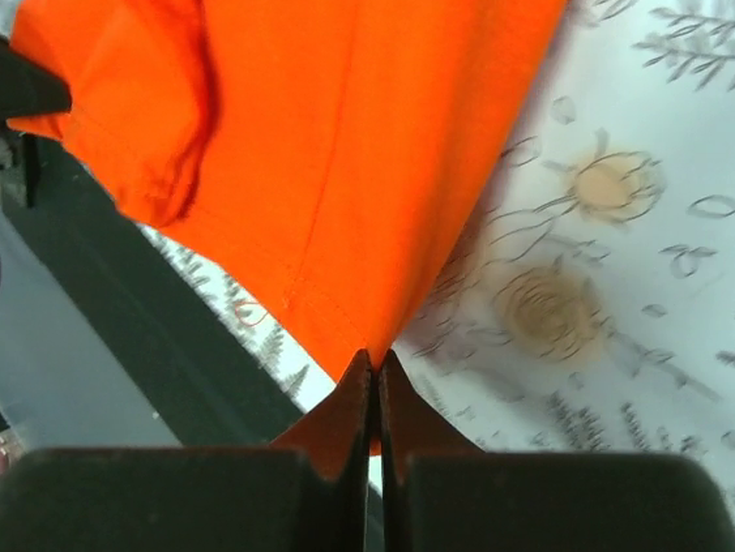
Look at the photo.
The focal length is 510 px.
Prompt: Distance of the point at (678, 326) from camera < 0.054 m? Return a boolean.
Response: False

Prompt: Camera distance of the point at (253, 42)? Roughly is fine.
Response: Looks like 0.17 m.

Prompt: How much extra depth does the point at (295, 278) have over the point at (585, 418)? Roughly is fine.
Response: I'd say 0.05 m.

Prompt: Estimate the camera's range to the point at (80, 108). Roughly is fine.
Response: Maybe 0.22 m.

